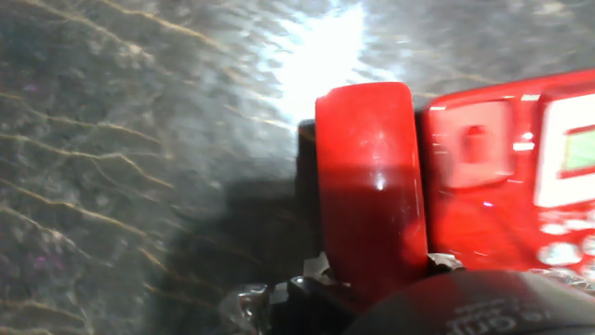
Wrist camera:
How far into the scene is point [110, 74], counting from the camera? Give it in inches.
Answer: approximately 11.8 inches
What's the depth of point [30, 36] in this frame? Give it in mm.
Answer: approximately 295 millimeters
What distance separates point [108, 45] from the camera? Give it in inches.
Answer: approximately 11.7 inches
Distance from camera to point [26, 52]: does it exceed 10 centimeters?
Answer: yes
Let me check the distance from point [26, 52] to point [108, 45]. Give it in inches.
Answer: approximately 2.3 inches
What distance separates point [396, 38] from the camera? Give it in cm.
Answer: approximately 30.3 centimeters
